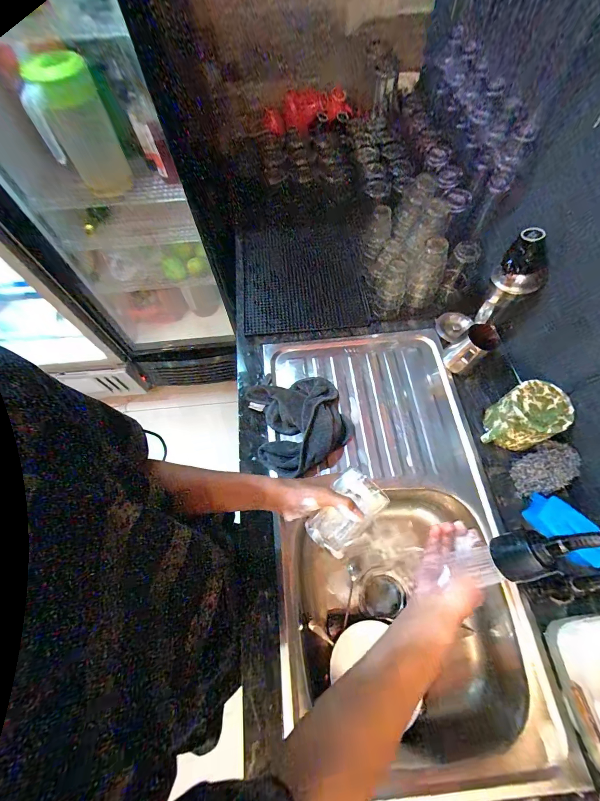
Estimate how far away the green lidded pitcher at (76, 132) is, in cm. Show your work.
Edge pixels: (42, 52), (103, 197)
Real size ≈ 36.2 cm
Size in pixels = sqrt((103 - 42)^2 + (197 - 52)^2) = 157 px
Focal length ≈ 320 px
Distance from the camera = focal length * real size / size in pixels = 320 * 36.2 / 157 = 73.8 cm
